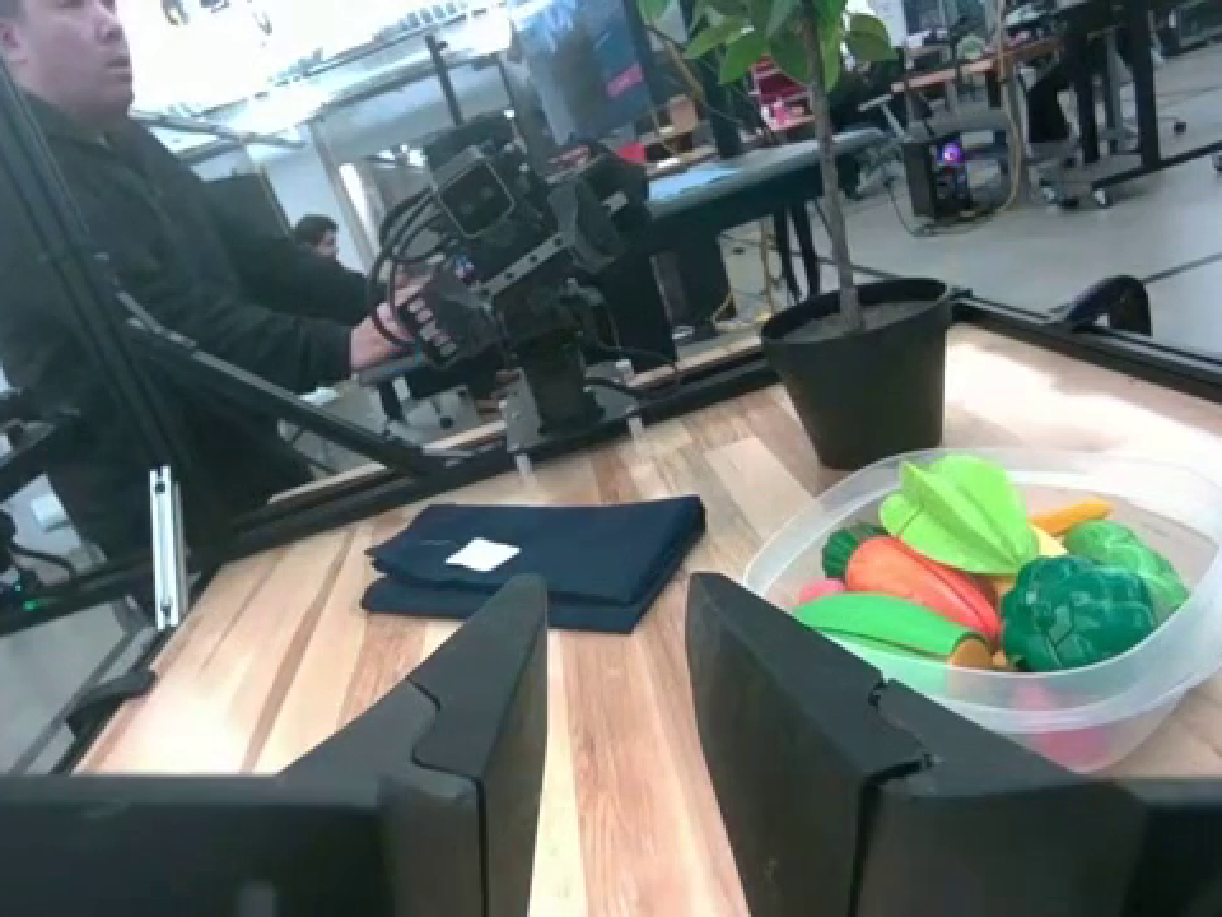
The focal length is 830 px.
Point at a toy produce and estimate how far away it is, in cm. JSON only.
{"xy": [1078, 607], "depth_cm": 27.0}
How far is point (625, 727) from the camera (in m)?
0.38
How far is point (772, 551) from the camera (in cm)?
39.5
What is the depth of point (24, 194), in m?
0.69
